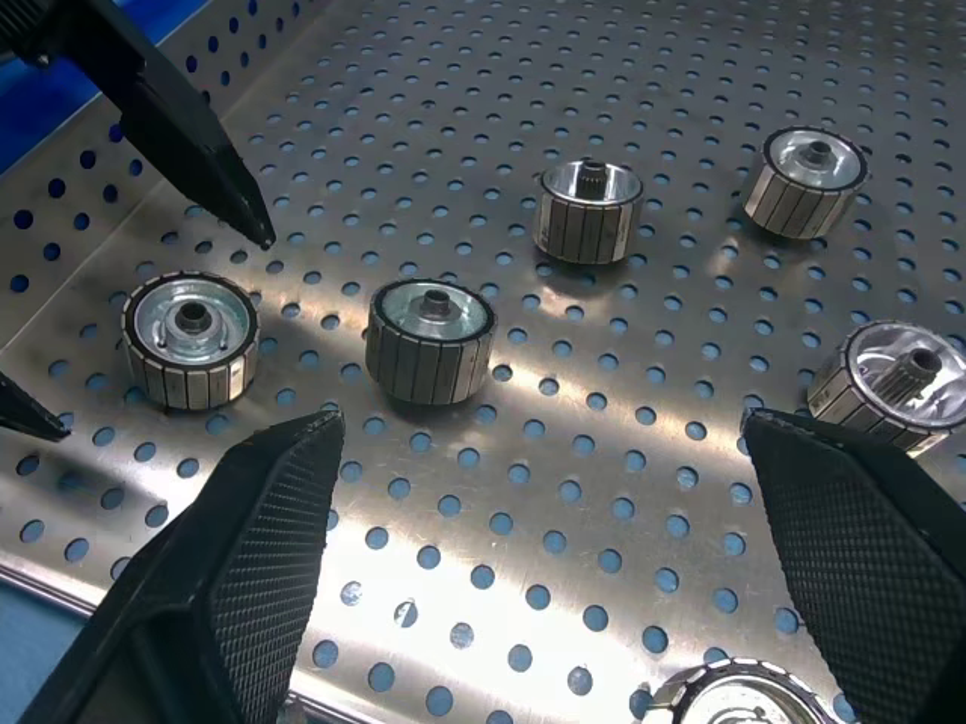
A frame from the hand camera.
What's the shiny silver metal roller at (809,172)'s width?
About 38 mm

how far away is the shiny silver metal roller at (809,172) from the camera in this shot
About 223 mm

